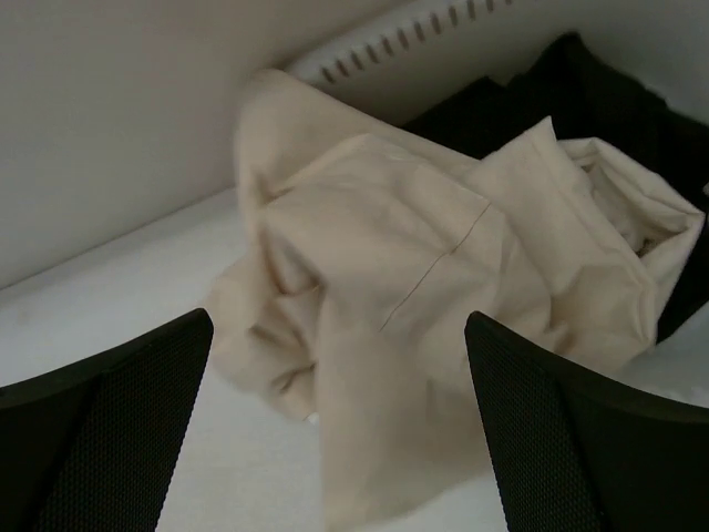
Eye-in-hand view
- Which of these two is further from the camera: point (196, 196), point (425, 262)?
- Point (196, 196) is further away.
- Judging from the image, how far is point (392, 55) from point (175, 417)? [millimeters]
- Approximately 289 mm.
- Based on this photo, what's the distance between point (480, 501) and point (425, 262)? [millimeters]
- Somewhere around 294 mm.
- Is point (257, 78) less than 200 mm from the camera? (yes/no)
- No.
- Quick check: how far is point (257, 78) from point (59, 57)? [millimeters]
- Just about 129 mm.
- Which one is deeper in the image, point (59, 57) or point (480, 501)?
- Point (480, 501) is deeper.
